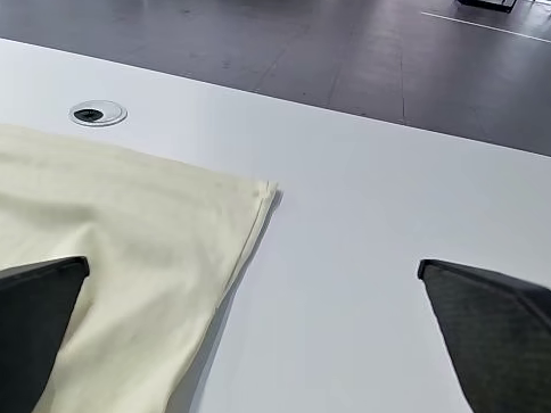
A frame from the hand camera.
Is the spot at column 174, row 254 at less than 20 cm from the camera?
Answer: no
